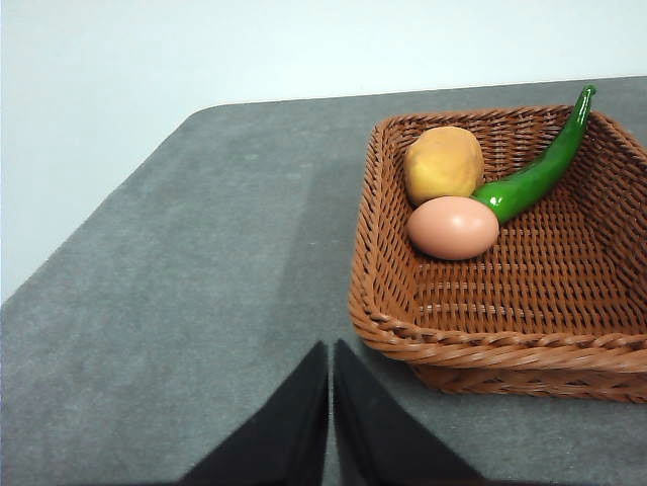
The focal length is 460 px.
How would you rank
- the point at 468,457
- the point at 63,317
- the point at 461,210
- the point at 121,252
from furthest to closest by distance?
the point at 121,252 > the point at 63,317 > the point at 461,210 > the point at 468,457

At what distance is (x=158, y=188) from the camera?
1.616ft

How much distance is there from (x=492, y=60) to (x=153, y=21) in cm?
49.2

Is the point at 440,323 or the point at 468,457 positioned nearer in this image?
the point at 468,457

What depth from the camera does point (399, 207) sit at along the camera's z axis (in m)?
0.340

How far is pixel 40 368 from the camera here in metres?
0.287

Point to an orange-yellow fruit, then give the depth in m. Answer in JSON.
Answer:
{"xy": [444, 165], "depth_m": 0.338}

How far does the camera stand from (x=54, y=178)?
799 mm

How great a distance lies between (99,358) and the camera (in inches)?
11.39

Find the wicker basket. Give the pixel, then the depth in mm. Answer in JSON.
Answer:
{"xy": [384, 294], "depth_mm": 248}

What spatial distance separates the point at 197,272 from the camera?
0.358 m

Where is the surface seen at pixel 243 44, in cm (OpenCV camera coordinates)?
(-12.8, -29.0, 67.1)

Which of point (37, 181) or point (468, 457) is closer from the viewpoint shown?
point (468, 457)

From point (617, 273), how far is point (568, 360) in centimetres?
14.8

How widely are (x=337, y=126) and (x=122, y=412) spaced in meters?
0.453

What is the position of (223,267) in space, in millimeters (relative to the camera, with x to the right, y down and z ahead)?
(-84, 19, 360)

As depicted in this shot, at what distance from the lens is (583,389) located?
22.3 cm

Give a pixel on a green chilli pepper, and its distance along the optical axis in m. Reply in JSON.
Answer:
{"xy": [536, 172], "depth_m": 0.353}

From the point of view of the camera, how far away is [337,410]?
11.3 cm

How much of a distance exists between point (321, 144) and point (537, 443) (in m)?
0.419

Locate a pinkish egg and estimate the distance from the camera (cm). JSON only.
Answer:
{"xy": [454, 228], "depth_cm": 29.7}
